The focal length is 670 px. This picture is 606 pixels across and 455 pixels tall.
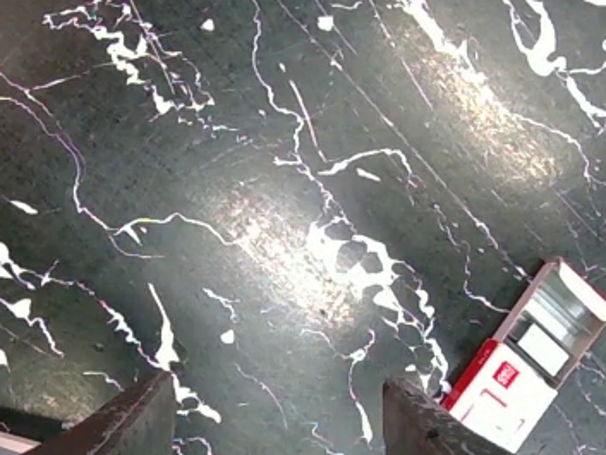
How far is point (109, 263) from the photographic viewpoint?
0.871 ft

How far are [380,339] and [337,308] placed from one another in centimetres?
2.4

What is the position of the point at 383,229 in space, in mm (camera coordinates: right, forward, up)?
(35, 294, -1)

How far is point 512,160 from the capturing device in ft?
1.013

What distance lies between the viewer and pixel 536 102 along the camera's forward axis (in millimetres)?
312

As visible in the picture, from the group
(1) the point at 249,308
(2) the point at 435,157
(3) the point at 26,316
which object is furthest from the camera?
(2) the point at 435,157

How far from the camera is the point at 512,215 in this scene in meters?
0.309

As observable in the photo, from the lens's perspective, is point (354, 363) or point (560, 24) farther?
point (560, 24)

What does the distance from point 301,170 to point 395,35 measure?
0.071 metres

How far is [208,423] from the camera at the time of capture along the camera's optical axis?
27.4cm

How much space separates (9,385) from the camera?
0.837ft

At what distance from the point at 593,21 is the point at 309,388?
211mm

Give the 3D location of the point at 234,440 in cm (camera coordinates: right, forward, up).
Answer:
(-2.9, 27.6, -9.1)

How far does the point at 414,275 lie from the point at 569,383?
9.6 cm

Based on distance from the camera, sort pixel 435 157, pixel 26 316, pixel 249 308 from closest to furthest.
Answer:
pixel 26 316, pixel 249 308, pixel 435 157

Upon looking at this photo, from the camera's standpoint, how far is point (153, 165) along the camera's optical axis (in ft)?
0.888

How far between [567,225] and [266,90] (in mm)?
152

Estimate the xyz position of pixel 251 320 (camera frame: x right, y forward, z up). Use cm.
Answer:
(-2.2, 27.9, -3.9)

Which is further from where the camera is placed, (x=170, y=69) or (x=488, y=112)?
(x=488, y=112)

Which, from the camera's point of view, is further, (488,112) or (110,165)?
(488,112)

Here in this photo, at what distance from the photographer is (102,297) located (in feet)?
0.868

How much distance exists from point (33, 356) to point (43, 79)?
107 mm

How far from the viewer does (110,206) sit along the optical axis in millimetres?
266
